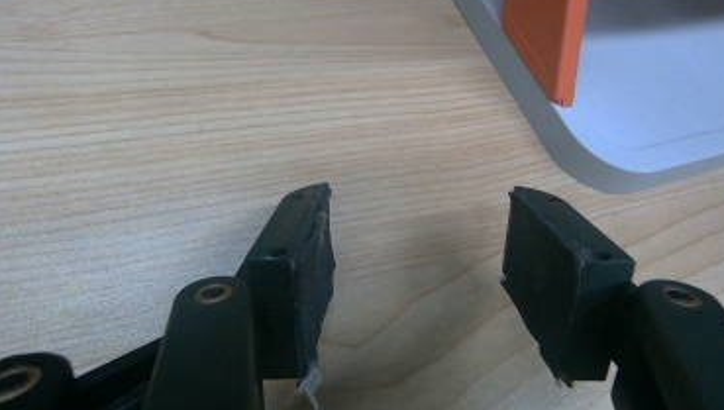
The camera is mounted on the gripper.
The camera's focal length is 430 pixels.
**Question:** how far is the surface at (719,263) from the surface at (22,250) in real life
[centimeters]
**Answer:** About 19.1 centimeters, straight-line.

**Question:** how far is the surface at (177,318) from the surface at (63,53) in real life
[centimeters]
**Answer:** About 11.0 centimeters, straight-line.

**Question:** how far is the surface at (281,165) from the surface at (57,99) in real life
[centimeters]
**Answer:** About 6.5 centimeters, straight-line.

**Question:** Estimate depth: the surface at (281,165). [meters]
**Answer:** 0.122 meters, roughly.

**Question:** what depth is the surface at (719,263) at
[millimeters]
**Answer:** Its depth is about 126 millimeters.

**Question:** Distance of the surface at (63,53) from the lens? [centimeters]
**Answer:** 13.0 centimeters or so.

